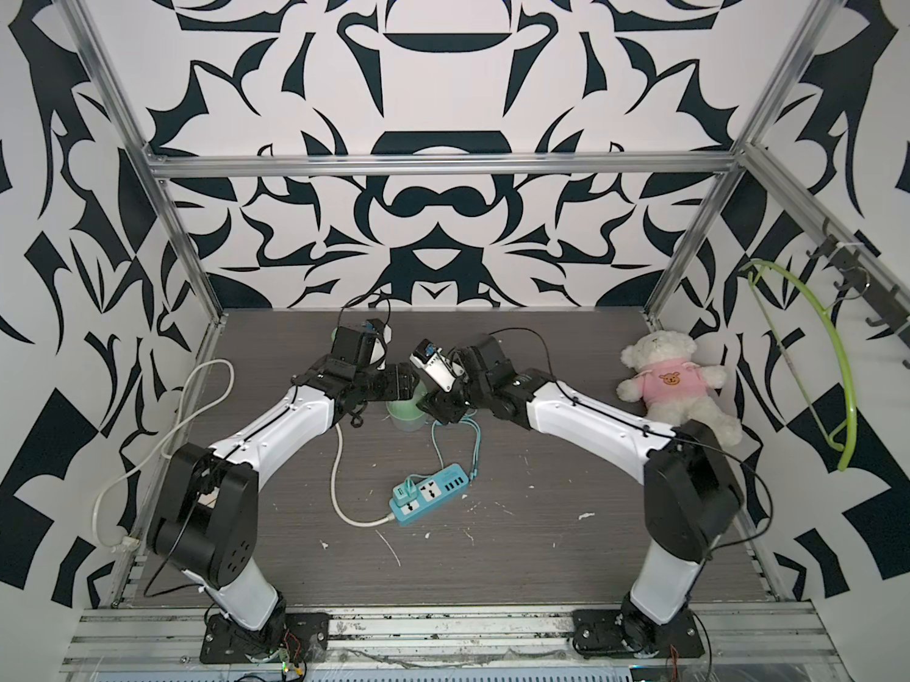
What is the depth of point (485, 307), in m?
1.256
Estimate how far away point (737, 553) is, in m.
0.847
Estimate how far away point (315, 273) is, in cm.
117.3
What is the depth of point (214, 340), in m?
1.209
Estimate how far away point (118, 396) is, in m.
0.878
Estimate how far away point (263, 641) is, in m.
0.651
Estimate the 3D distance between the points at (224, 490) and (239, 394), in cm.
62.1
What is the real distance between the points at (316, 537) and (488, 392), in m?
0.443
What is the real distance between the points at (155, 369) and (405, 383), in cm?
58.1
